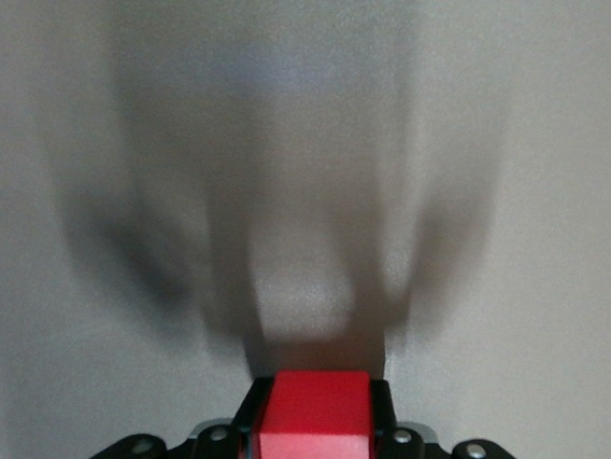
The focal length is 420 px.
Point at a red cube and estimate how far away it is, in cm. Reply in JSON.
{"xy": [316, 428], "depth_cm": 12.3}
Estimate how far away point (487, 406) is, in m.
0.169
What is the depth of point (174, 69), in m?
0.126
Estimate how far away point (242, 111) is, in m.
0.128
